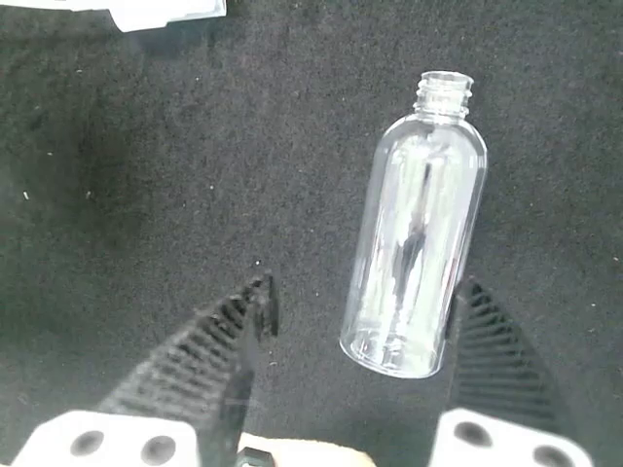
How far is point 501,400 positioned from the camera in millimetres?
85

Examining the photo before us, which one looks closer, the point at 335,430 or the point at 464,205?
the point at 464,205

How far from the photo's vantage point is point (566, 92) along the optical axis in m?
0.181

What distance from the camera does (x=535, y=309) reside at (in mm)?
198

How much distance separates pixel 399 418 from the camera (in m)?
0.209

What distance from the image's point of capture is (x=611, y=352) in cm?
20.0

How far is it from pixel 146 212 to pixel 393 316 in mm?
115

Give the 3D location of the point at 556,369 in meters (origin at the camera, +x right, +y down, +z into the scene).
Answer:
(0.115, 0.064, 0.203)

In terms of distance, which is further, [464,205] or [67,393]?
[67,393]

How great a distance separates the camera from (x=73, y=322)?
0.674 ft

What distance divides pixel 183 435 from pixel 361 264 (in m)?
0.105

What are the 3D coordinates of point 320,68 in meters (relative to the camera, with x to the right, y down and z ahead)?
(0.007, -0.067, 0.183)

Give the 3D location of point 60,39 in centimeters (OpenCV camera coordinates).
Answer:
(-10.1, -7.9, 18.4)

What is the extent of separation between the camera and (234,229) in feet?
0.641

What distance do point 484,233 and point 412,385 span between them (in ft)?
0.255

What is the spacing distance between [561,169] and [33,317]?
0.800 ft

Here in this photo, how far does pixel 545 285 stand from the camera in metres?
0.196

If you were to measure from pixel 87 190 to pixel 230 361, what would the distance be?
0.438 ft

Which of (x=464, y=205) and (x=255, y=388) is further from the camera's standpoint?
(x=255, y=388)

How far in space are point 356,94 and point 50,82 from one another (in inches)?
5.09

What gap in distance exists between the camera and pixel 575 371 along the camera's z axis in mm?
202
